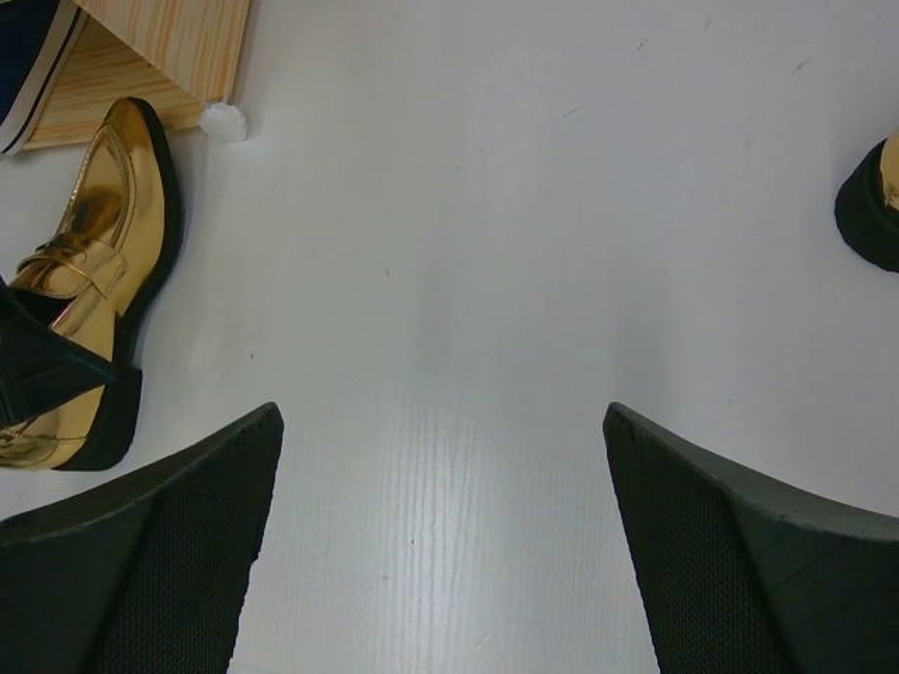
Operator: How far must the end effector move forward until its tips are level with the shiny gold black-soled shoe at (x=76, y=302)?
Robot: 7.6 inches.
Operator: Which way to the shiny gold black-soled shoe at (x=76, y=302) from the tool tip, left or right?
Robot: That's left.
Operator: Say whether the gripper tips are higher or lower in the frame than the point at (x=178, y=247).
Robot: The gripper tips are lower in the frame.
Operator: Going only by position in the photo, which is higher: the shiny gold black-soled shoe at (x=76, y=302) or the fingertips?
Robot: The shiny gold black-soled shoe at (x=76, y=302) is higher in the photo.
